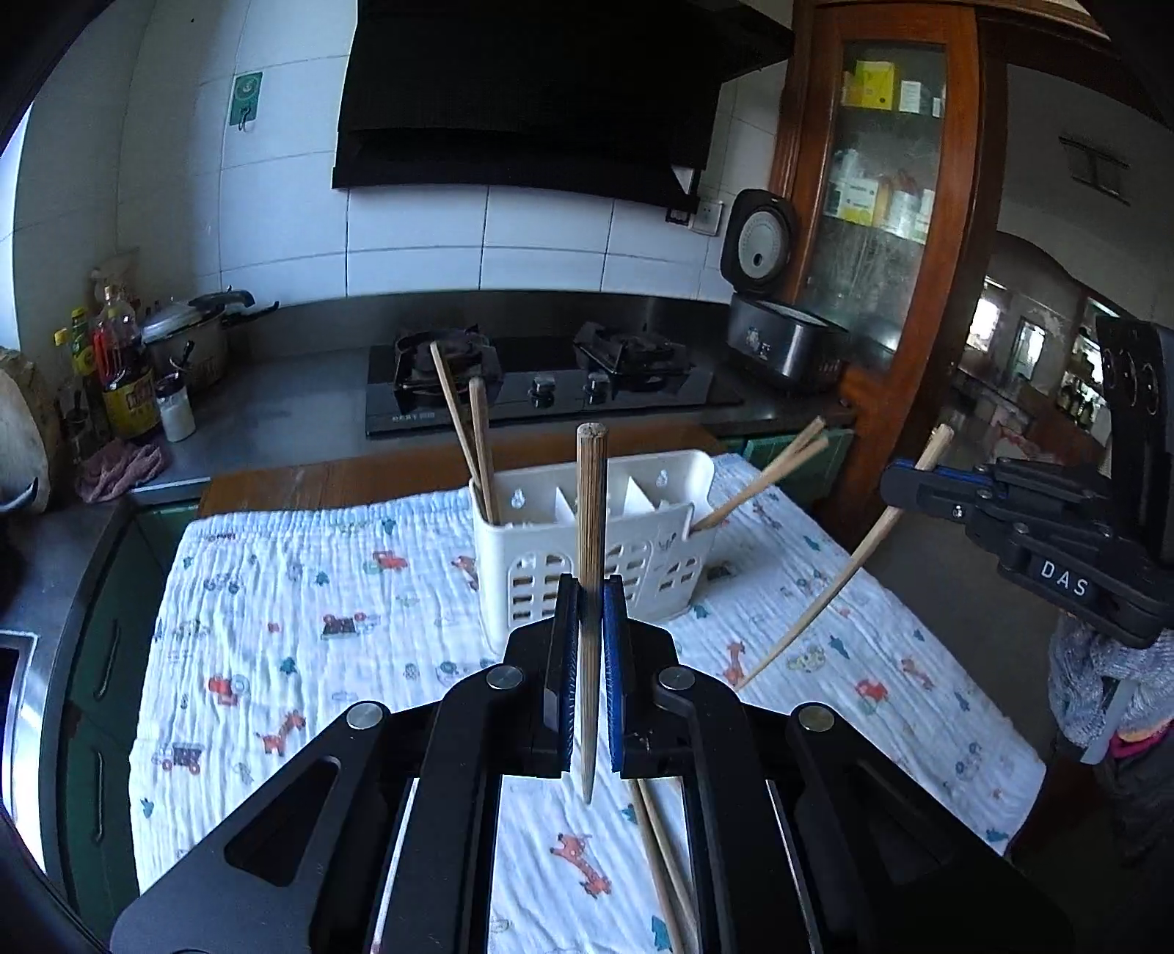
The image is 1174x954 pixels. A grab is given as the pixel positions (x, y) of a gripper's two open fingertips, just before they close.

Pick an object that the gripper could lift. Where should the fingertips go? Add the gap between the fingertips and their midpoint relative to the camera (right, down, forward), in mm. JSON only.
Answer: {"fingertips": [[827, 548], [878, 560]], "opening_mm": 31, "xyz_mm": [129, 39, 194]}

